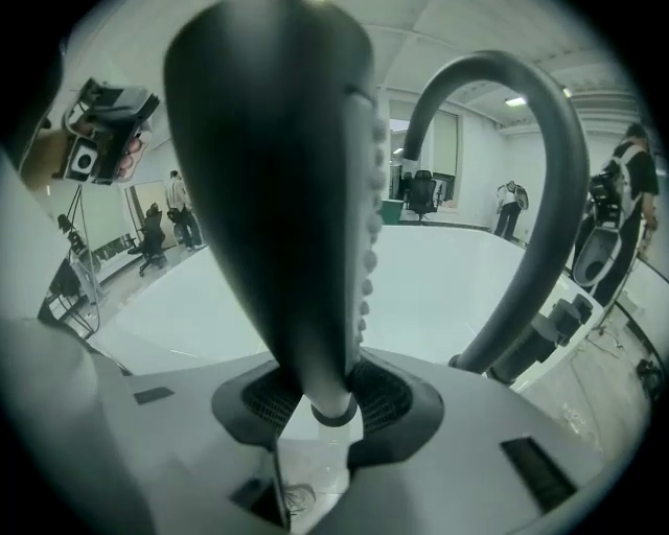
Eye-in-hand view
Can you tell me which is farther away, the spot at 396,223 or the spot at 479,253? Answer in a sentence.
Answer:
Looking at the spot at 396,223 and the spot at 479,253, the one further back is the spot at 396,223.
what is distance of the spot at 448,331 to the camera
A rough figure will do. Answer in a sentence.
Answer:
The spot at 448,331 lies at roughly 62 cm from the camera.
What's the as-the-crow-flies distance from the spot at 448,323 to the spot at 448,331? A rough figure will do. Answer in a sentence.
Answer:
The distance from the spot at 448,323 to the spot at 448,331 is 5 cm.
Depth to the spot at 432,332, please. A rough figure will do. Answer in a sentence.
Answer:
Judging by eye, the spot at 432,332 is 63 cm from the camera.
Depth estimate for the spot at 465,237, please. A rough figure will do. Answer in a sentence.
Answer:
Seen from the camera, the spot at 465,237 lies at a depth of 66 cm.
